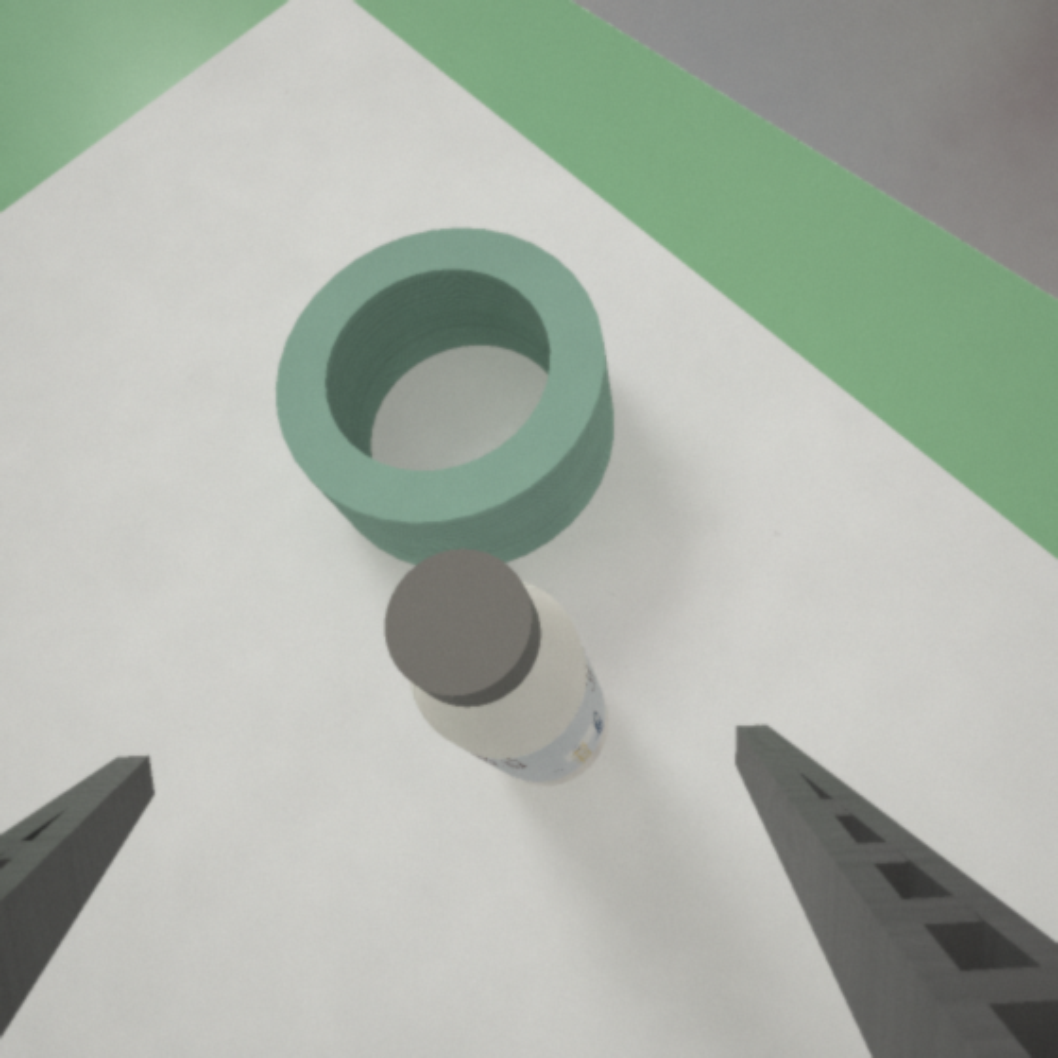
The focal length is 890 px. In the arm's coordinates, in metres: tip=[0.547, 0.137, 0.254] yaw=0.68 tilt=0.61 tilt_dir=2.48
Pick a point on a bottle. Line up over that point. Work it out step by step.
Bottle: pixel (497, 667)
Where the gripper would land if lowered straight down: (576, 822)
Offset right in the image ≈ 0.000 m
Offset up in the image ≈ 0.022 m
Image right, in the arm's axes = (cos(yaw), sin(yaw)) = (cos(0.68), sin(0.68)) = (0.778, 0.629)
Image up, in the arm's axes = (-sin(yaw), cos(yaw)) = (-0.629, 0.778)
Move = offset right × image right + offset up × image up = 0.000 × (0.778, 0.629) + 0.022 × (-0.629, 0.778) = (-0.014, 0.017) m
New position = tip + move = (0.547, 0.137) + (-0.014, 0.017) = (0.533, 0.154) m
Distance to move = √((-0.014)² + 0.017²) = 0.022 m
Lined up to begin with (within 0.02 m)? 0.022 ≥ 0.02, so no
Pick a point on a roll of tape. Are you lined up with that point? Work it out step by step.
Roll of tape: pixel (422, 322)
Where the gripper would land if lowered straight down: (576, 822)
Offset right in the image ≈ -0.042 m
Offset up in the image ≈ 0.178 m
Image right, in the arm's axes = (cos(yaw), sin(yaw)) = (cos(0.68), sin(0.68)) = (0.778, 0.629)
Image up, in the arm's axes = (-sin(yaw), cos(yaw)) = (-0.629, 0.778)
Move = offset right × image right + offset up × image up = -0.042 × (0.778, 0.629) + 0.178 × (-0.629, 0.778) = (-0.145, 0.112) m
New position = tip + move = (0.547, 0.137) + (-0.145, 0.112) = (0.402, 0.249) m
Distance to move = √((-0.145)² + 0.112²) = 0.183 m
Lined up (within 0.02 m)? 0.183 ≥ 0.02, so no
